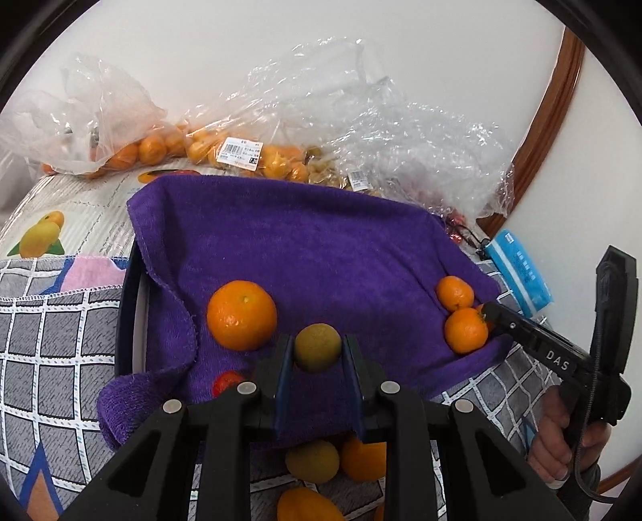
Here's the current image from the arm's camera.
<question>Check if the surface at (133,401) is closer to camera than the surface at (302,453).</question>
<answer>yep</answer>
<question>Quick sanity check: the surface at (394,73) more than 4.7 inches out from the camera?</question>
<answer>yep</answer>
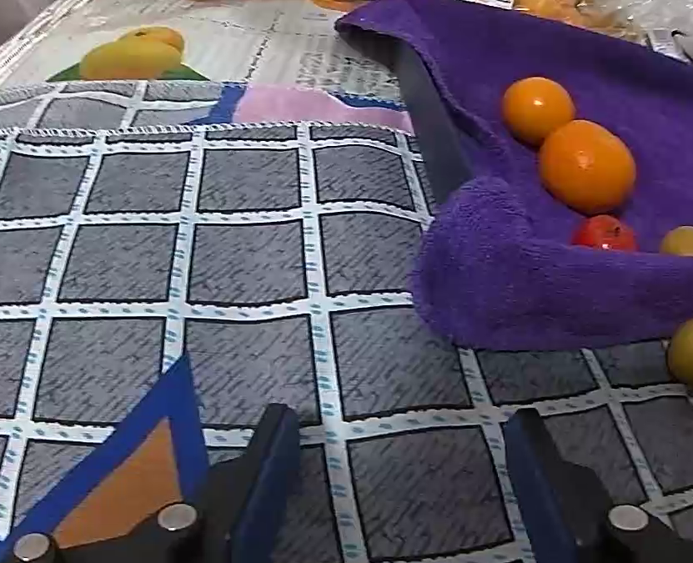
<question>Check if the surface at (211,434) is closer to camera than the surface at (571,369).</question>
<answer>yep</answer>
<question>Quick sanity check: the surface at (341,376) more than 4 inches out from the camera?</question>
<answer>yep</answer>
